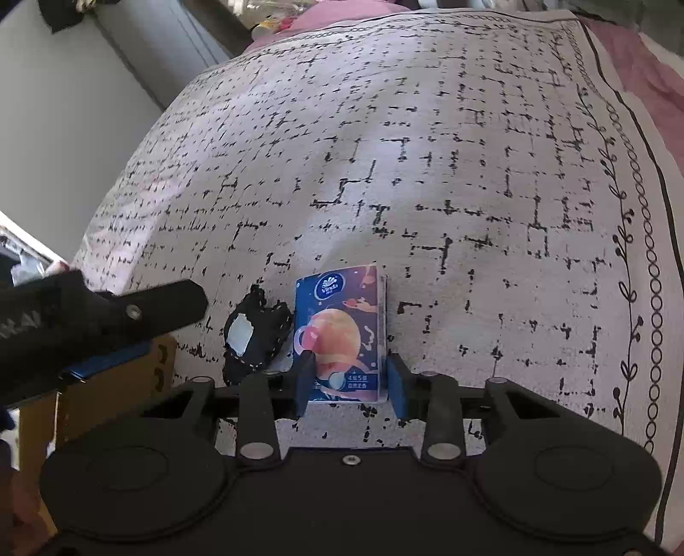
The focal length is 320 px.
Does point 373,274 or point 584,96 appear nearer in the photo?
point 373,274

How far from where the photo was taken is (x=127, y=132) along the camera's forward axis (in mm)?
1153

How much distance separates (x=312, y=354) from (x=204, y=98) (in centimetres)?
52.2

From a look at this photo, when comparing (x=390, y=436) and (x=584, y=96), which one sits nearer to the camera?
(x=390, y=436)

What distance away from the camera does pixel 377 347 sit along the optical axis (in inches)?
5.24

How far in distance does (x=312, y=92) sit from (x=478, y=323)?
0.320m

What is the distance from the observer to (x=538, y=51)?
25.4cm

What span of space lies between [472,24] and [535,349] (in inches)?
16.82

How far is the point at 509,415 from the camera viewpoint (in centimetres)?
6.5

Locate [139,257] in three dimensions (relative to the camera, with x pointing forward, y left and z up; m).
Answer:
(0.307, 0.242, 0.028)

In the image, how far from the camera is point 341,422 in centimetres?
16.0

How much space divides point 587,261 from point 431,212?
0.106 m

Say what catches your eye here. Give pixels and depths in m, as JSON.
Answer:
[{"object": "blue tissue pack", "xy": [342, 329], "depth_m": 0.138}, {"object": "patterned bedspread", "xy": [428, 150], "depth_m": 0.221}]

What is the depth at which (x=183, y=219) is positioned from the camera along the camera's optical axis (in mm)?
297

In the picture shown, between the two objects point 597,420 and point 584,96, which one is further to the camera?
point 584,96

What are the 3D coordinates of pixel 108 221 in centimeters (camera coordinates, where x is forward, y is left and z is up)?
(38.0, 37.3, 9.3)

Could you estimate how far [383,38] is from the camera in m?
0.346

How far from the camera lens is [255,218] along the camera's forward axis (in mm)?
248
